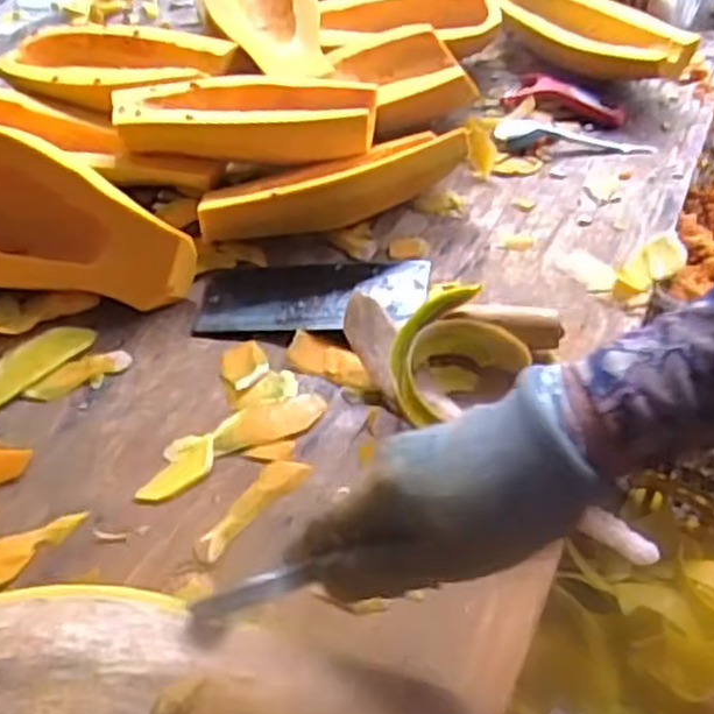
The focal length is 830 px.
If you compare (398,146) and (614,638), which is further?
(398,146)

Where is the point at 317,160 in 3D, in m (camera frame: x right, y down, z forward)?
(-0.034, -0.172, 0.717)

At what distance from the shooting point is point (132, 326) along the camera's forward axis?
0.638 metres

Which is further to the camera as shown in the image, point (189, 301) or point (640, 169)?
point (640, 169)

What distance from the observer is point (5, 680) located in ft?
1.102

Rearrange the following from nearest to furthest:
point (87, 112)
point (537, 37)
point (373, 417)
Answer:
point (373, 417) → point (87, 112) → point (537, 37)

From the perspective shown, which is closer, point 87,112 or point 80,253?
point 80,253

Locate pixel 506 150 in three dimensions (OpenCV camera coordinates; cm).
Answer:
(14.2, -19.7, 76.7)

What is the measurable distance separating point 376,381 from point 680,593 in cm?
28.2

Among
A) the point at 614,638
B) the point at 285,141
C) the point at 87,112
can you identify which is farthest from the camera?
the point at 87,112

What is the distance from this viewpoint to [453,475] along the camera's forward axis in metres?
0.357

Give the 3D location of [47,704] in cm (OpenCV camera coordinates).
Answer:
(-11.0, 12.3, 33.3)

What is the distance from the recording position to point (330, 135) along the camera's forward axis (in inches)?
27.41

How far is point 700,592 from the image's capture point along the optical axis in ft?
2.026

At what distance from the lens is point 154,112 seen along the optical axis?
2.262ft

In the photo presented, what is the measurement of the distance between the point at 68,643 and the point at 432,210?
0.474 m

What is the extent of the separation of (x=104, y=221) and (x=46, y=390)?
0.414ft

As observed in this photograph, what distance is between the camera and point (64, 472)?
1.791 ft

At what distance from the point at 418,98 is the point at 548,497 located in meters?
0.505

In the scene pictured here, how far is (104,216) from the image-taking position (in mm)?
622

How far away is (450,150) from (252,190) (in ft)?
0.549

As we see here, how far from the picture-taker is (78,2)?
3.376 feet

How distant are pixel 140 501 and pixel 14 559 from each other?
0.070m
